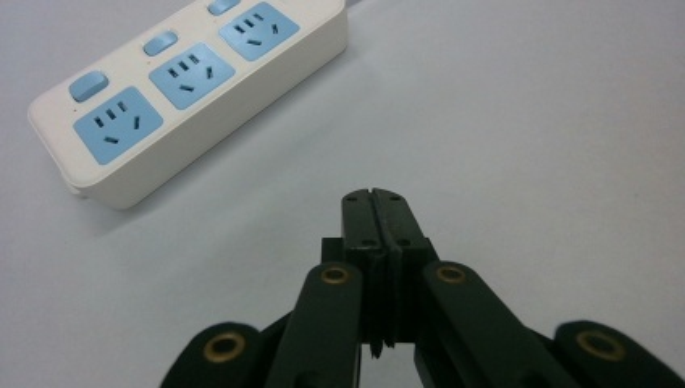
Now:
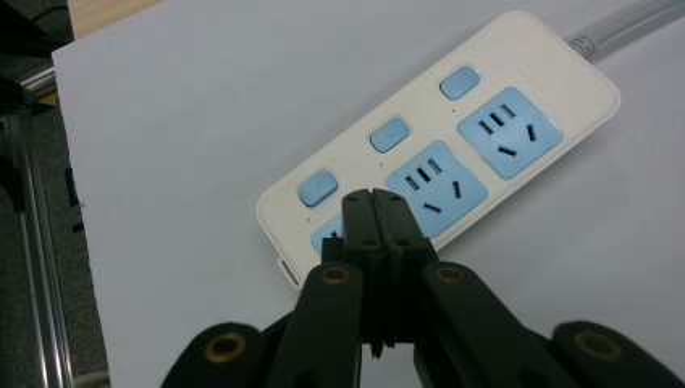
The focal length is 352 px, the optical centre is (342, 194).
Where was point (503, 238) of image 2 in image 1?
[275, 131]
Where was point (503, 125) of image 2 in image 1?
[253, 26]
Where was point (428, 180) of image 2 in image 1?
[187, 69]
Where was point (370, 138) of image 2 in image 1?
[143, 47]
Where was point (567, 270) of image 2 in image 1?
[328, 148]
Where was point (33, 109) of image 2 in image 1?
out of view
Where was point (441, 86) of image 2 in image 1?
[209, 7]
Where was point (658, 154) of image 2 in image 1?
[400, 59]
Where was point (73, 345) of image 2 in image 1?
out of view
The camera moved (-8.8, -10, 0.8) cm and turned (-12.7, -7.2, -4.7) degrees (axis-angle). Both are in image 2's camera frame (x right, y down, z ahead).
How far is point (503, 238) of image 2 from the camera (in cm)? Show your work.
In image 1: (275, 131)
Lens distortion: small
Without the rotation = (275, 131) rotated by (12.7, 7.2, 4.7) degrees = (326, 44)
Disparity in y = 44 - 238 = -194 px
Pixels from centre = 44 - 194 = -150 px
Depth = (focal length * move down - pixels from centre * move ahead) / disparity = (352 * (-10) - (-150) * 0.8) / (-194) = (-3520 - (-120)) / (-194) = -3400 / (-194) = 17.5 cm
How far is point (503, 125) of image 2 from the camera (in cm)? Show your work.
In image 1: (253, 26)
Lens distortion: small
Without the rotation = (253, 26) rotated by (12.7, 7.2, 4.7) degrees = (308, -84)
Disparity in y = -84 - 125 = -209 px
Pixels from centre = -84 - 194 = -278 px
Depth = (focal length * move down - pixels from centre * move ahead) / disparity = (352 * (-10) - (-278) * 0.8) / (-209) = (-3520 - (-222.4)) / (-209) = -3297.6 / (-209) = 15.8 cm
